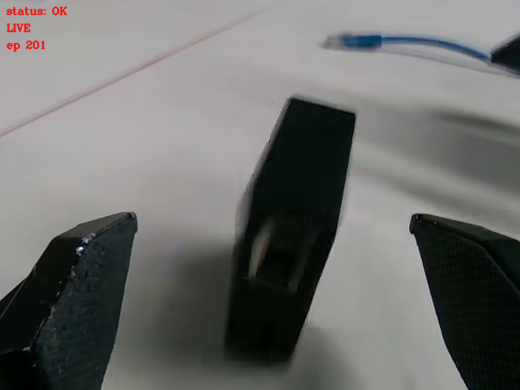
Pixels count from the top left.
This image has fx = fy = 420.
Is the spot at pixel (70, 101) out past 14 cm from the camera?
Yes
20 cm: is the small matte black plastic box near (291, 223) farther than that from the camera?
No
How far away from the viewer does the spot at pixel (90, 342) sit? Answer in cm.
7.1 cm
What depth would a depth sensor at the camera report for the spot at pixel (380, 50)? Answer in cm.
30.8 cm
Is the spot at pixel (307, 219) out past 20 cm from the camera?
No
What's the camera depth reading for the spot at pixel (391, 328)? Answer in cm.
11.4 cm
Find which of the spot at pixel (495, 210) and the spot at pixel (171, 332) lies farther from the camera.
The spot at pixel (495, 210)
